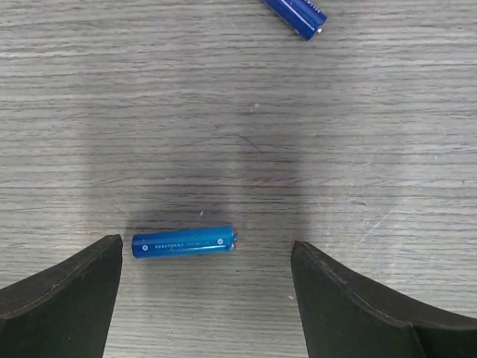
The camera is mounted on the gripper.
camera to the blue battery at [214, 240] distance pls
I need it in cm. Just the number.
14.5
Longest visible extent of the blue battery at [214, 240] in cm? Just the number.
4.3
